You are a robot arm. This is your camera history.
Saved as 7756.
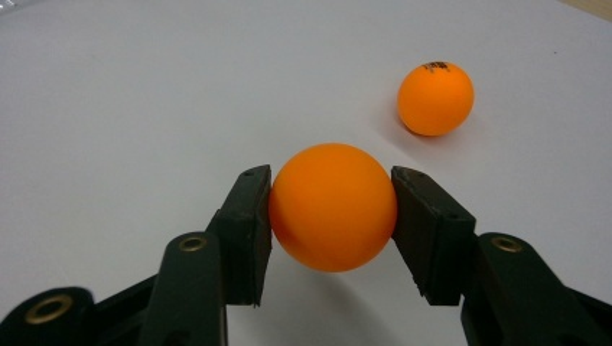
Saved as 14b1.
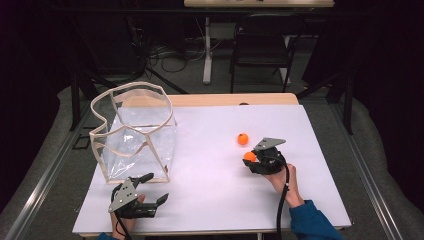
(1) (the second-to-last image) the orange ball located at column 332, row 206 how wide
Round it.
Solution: About 3 cm.
